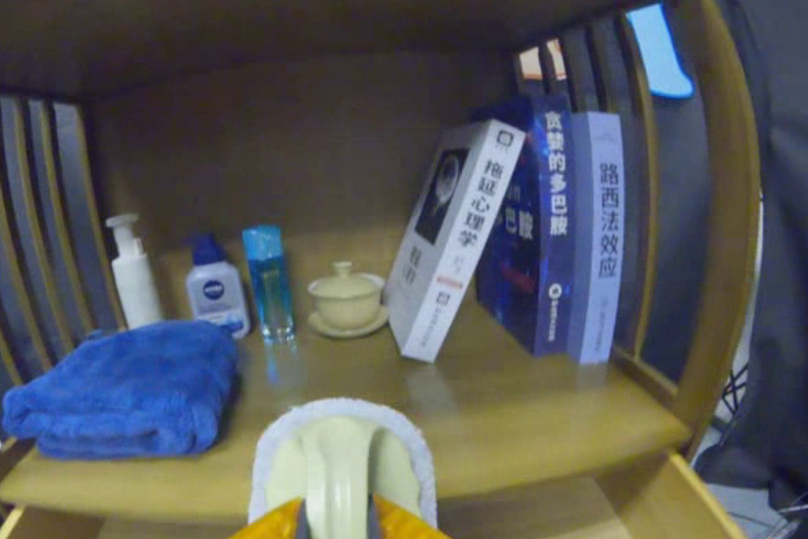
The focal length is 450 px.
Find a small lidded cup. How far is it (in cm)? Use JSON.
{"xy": [346, 298], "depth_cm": 44.1}
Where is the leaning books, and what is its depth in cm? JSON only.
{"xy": [521, 233], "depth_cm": 38.4}
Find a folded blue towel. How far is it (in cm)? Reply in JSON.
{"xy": [125, 390], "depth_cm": 28.9}
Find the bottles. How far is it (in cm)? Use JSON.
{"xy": [213, 281], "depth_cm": 46.8}
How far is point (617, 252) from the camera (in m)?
0.32
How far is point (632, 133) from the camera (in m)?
0.27
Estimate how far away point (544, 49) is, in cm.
35.1
